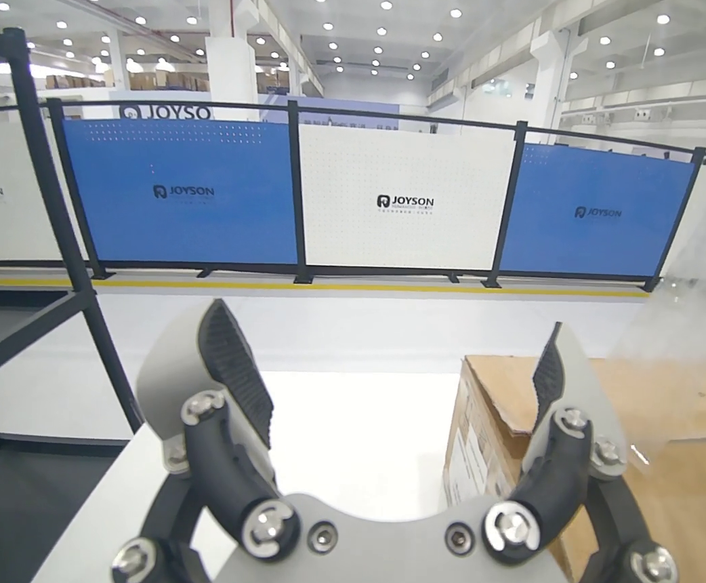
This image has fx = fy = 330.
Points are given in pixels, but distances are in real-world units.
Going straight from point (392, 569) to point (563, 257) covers 2.84 meters.
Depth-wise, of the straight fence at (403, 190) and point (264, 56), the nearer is the straight fence at (403, 190).
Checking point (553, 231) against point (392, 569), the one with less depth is point (392, 569).
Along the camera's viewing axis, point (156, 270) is 2.54 meters out.
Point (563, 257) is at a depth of 2.36 meters.
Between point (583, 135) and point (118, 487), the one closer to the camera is point (118, 487).
